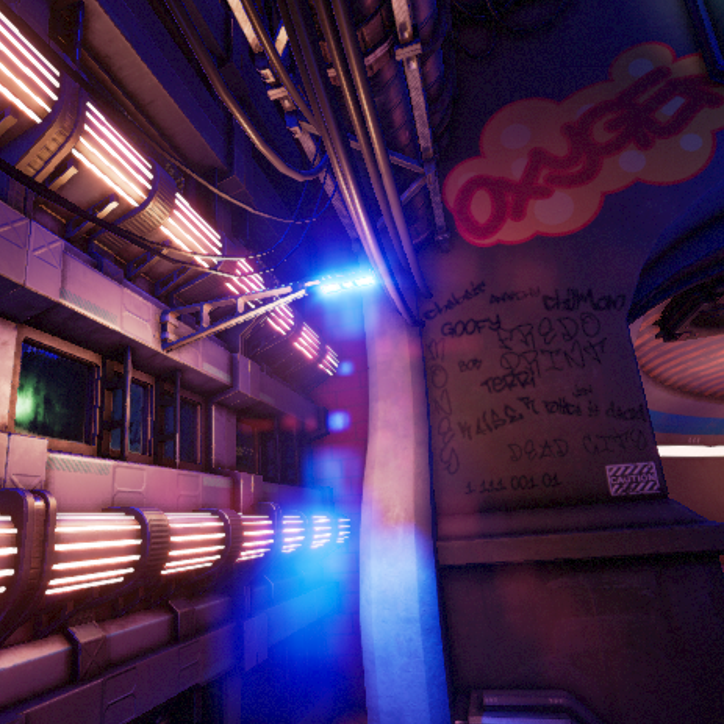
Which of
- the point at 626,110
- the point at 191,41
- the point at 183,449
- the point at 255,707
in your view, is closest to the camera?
the point at 191,41

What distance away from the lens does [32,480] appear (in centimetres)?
460

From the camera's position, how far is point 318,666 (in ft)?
39.6

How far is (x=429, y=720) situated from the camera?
6.46 metres

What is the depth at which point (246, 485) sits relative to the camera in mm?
8795

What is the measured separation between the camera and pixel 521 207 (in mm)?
12572

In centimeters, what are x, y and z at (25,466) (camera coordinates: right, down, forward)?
(-319, 100, 457)

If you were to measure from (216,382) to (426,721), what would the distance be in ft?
20.0

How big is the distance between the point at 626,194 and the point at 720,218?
3806mm

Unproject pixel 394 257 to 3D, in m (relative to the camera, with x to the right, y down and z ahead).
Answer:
(0.69, -2.25, 11.13)

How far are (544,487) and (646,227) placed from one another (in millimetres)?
6265

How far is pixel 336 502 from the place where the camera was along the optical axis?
44.6 ft

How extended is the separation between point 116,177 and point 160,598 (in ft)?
18.2

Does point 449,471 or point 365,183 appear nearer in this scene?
point 365,183

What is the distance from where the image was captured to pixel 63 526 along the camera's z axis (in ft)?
14.5

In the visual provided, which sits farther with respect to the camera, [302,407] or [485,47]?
[485,47]

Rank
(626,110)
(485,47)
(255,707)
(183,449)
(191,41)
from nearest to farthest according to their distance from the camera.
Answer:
(191,41) → (183,449) → (255,707) → (626,110) → (485,47)

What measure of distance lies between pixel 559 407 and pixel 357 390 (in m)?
5.58

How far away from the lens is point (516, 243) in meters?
12.3

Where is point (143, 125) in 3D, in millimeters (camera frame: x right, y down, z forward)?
(-3893, -4149, 8967)

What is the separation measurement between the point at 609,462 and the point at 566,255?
4.77 metres

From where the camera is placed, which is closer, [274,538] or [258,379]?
[274,538]

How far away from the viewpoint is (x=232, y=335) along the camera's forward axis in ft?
32.7
